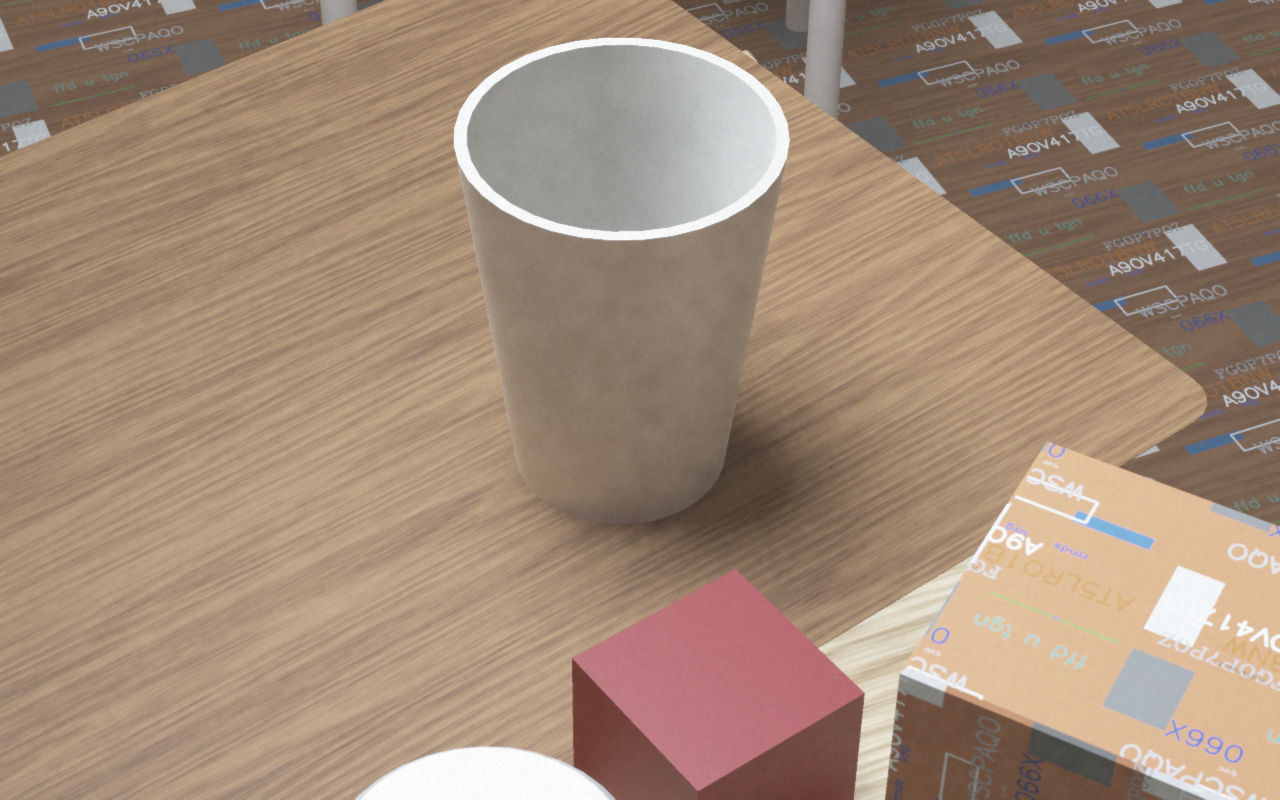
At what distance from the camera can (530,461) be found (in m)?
0.664

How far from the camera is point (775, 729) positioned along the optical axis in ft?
1.820

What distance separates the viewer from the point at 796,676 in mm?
566

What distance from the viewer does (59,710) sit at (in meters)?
0.618

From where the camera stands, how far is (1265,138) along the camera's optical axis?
229.7 centimetres

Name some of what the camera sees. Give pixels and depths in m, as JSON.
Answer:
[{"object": "cube", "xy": [716, 705], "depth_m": 0.560}]

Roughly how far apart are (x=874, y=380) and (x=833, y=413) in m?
0.018

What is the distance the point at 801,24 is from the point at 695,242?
6.073 ft

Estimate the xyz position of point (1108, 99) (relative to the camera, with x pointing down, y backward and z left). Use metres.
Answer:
(-0.278, -2.339, -0.433)

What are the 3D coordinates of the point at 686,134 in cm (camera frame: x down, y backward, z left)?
(-6.8, -65.2, -1.2)

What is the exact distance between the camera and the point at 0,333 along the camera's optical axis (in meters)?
0.719

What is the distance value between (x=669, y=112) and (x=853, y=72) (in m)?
1.742

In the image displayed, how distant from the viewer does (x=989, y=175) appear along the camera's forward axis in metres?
2.253

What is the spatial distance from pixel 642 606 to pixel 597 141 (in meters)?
0.121

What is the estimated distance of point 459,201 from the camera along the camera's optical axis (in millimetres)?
765

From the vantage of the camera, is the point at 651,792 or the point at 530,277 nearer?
the point at 651,792

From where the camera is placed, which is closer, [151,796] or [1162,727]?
[1162,727]
